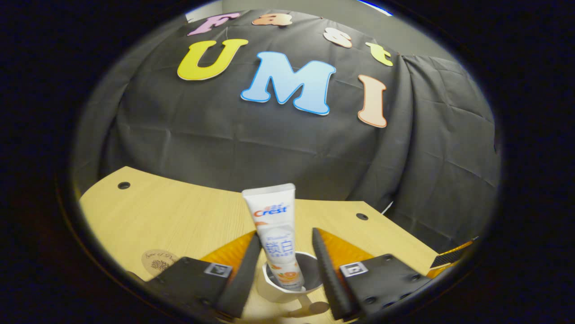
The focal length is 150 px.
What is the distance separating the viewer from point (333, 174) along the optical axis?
0.666m

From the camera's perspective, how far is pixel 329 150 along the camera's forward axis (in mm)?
638

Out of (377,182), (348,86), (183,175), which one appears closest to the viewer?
(183,175)

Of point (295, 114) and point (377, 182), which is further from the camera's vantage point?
point (377, 182)

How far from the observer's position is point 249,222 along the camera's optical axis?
35.3 cm

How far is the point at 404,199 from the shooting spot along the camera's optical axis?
2.302 feet

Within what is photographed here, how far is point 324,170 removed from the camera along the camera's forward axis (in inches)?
25.67

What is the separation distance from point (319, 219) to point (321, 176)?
0.872 feet

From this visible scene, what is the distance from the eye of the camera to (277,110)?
0.575m

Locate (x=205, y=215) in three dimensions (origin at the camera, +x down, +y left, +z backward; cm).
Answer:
(14.9, 22.1, -32.2)

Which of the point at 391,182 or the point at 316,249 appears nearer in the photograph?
the point at 316,249

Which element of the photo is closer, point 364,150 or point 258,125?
point 258,125

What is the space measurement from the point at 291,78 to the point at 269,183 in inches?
21.92

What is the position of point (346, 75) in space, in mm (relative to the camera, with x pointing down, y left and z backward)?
(-571, -326, -599)

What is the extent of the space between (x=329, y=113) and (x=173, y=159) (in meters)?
0.749

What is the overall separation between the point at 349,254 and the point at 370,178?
30.23 inches

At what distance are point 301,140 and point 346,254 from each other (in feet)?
1.868

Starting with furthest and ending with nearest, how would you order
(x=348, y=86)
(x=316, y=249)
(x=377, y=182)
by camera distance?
(x=377, y=182) → (x=348, y=86) → (x=316, y=249)

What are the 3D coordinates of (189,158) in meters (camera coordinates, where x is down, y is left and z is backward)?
(-0.039, 0.415, -0.514)

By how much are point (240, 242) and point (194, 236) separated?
23.0cm

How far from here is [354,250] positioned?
3.41 inches

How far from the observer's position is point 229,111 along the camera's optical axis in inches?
20.97

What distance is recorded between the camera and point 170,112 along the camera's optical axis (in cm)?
46.1
